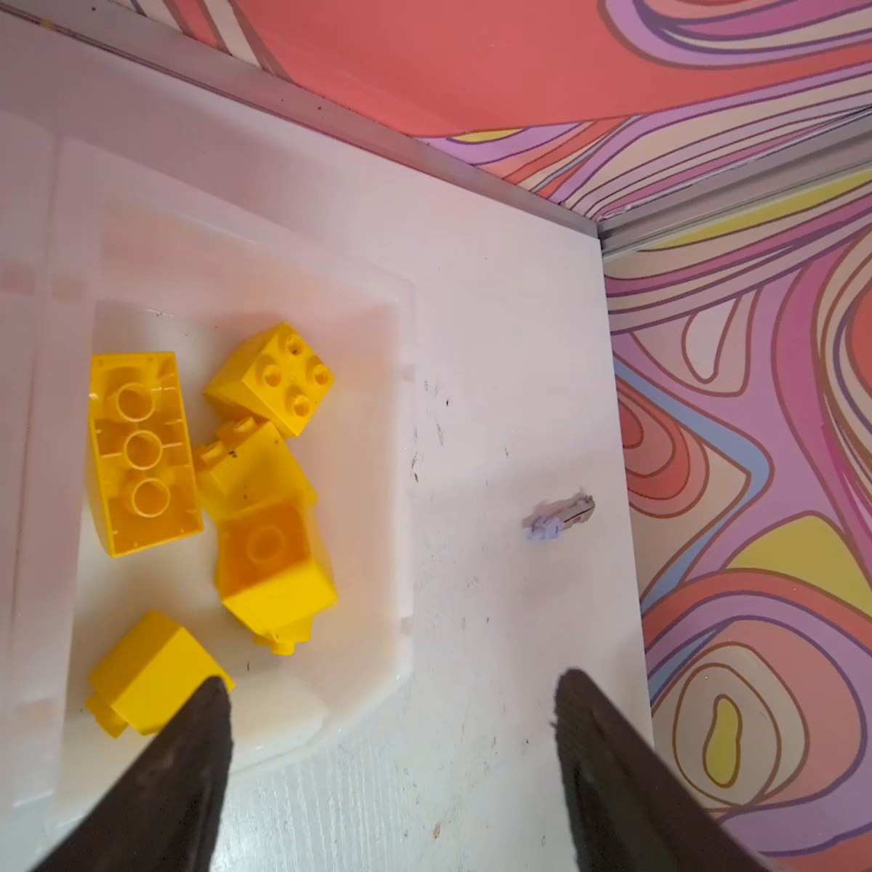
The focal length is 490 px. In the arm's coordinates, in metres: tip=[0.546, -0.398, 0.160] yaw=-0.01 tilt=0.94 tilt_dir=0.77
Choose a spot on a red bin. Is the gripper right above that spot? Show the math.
Red bin: pixel (0, 452)
Spot straight below the gripper: (164, 611)
Offset right in the picture ≈ -0.057 m
Offset up in the picture ≈ 0.047 m
Picture right, in the arm's axes = (cos(yaw), sin(yaw)) = (cos(-0.01), sin(-0.01)) = (1.000, -0.010)
Picture up, in the arm's axes = (-sin(yaw), cos(yaw)) = (0.010, 1.000)
Move = offset right × picture right + offset up × picture up = -0.057 × (1.000, -0.010) + 0.047 × (0.010, 1.000) = (-0.057, 0.048) m
New position = tip + move = (0.546, -0.398) + (-0.057, 0.048) = (0.489, -0.350) m
Length of the move = √((-0.057)² + 0.048²) = 0.075 m
Lined up (within 0.02 m)? 0.075 ≥ 0.02, so no
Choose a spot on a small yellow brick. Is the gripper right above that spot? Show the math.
Small yellow brick: pixel (149, 673)
Spot straight below the gripper: (164, 611)
Offset right in the picture ≈ -0.009 m
Offset up in the picture ≈ -0.016 m
Picture right, in the arm's axes = (cos(yaw), sin(yaw)) = (cos(-0.01), sin(-0.01)) = (1.000, -0.010)
Picture up, in the arm's axes = (-sin(yaw), cos(yaw)) = (0.010, 1.000)
Move = offset right × picture right + offset up × picture up = -0.009 × (1.000, -0.010) + (-0.016) × (0.010, 1.000) = (-0.009, -0.016) m
New position = tip + move = (0.546, -0.398) + (-0.009, -0.016) = (0.537, -0.414) m
Length of the move = √((-0.009)² + (-0.016)²) = 0.018 m
Lined up (within 0.02 m)? 0.018 < 0.02, so yes
